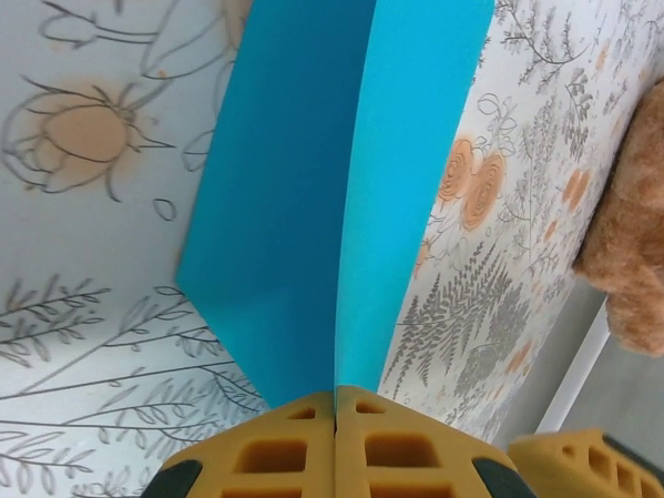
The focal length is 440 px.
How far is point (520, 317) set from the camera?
0.41 m

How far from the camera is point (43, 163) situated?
0.07 meters

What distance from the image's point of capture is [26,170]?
0.07m

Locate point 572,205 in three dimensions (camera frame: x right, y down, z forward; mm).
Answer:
(208, -37, 378)

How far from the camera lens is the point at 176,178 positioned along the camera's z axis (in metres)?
0.09

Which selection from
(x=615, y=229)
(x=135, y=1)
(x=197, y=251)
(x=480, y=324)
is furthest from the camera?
(x=615, y=229)

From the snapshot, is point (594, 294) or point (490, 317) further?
point (594, 294)

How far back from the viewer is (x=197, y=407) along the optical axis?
122 mm

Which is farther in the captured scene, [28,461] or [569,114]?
[569,114]

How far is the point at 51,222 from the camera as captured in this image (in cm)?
7.4

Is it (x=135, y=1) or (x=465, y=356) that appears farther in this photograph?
(x=465, y=356)

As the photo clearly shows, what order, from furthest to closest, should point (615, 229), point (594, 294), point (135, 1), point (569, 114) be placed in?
point (594, 294)
point (615, 229)
point (569, 114)
point (135, 1)

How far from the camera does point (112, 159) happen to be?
77 mm

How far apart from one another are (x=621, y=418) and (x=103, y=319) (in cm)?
70.2

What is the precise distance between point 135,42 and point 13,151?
26mm

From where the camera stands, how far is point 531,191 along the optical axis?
0.893ft

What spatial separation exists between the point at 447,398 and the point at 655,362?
42.5 cm

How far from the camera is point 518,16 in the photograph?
168 mm

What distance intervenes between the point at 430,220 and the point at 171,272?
11.7 centimetres

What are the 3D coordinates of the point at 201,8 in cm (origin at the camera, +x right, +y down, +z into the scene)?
(-2.4, -4.4, 7.8)

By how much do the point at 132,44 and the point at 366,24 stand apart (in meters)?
0.04

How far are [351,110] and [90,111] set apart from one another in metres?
0.04

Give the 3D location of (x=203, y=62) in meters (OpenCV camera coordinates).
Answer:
(-0.025, -0.036, 0.083)
